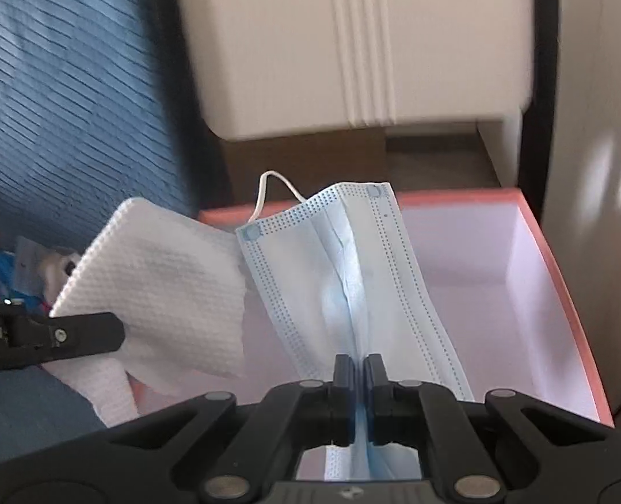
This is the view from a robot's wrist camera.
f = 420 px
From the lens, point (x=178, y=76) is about 33.5 cm away.
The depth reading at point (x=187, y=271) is 19.6 cm.
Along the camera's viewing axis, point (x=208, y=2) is 30.2 cm out.
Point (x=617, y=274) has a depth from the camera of 39.2 cm.
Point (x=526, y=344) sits 35.0 cm from the camera.
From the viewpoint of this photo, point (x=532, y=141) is 34.9 cm away.
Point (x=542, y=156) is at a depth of 35.1 cm.
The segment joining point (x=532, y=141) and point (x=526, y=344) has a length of 19.2 cm.
